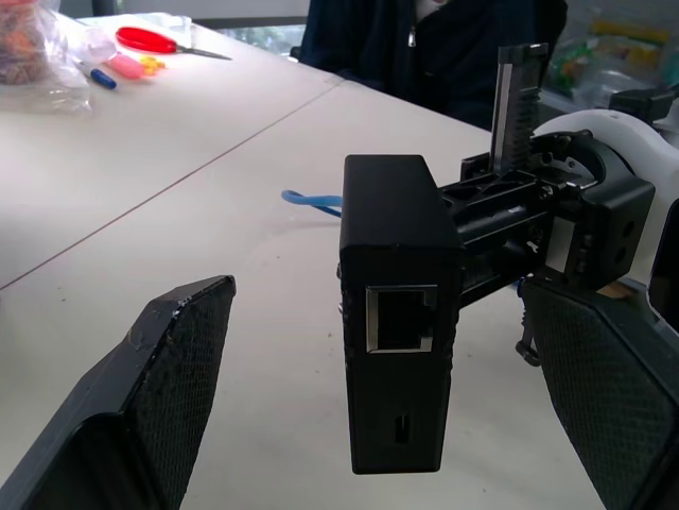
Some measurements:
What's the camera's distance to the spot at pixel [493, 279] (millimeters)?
approx. 120 mm
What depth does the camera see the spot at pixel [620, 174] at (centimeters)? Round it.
approx. 12 cm
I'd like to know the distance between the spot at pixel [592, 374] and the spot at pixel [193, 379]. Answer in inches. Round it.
approx. 3 in
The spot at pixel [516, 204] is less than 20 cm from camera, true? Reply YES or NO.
YES
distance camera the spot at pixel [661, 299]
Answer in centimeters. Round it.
approx. 12 cm
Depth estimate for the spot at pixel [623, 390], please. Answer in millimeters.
approx. 65 mm
